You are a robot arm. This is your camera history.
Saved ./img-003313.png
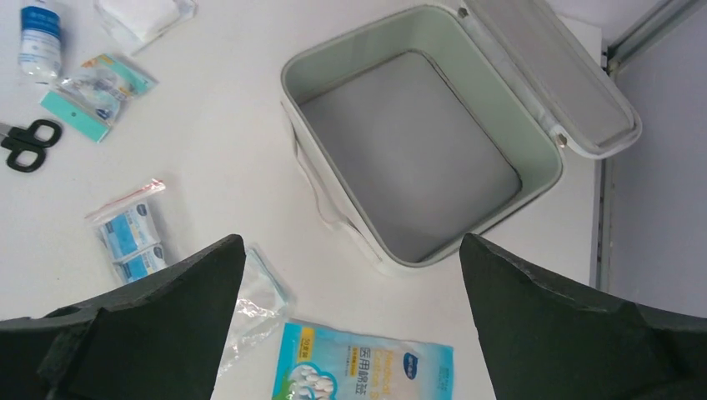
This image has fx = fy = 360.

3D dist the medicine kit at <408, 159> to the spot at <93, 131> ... 14.0 in
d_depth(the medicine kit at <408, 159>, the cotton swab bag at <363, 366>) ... 3.0 in
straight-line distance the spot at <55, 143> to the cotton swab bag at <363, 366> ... 16.0 in
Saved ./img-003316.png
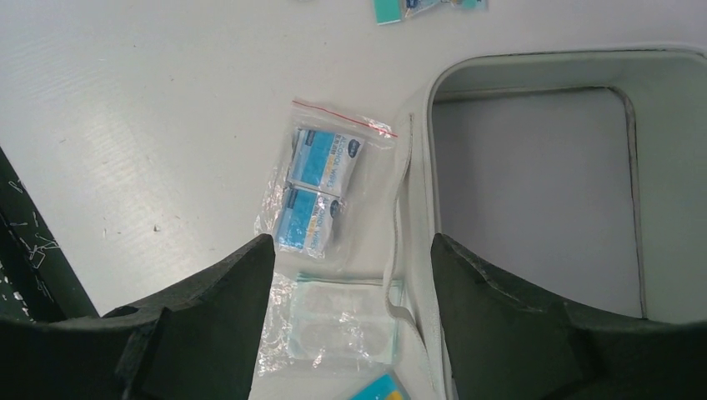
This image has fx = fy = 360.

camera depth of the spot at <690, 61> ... 9.6 in
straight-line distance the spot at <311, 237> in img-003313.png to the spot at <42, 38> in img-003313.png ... 14.7 in
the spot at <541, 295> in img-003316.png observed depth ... 3.3 in
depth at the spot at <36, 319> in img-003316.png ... 10.7 in
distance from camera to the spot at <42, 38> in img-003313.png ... 15.6 in
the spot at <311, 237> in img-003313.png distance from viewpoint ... 15.3 in
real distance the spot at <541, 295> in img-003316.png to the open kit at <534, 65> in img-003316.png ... 8.1 in
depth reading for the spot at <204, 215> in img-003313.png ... 15.1 in
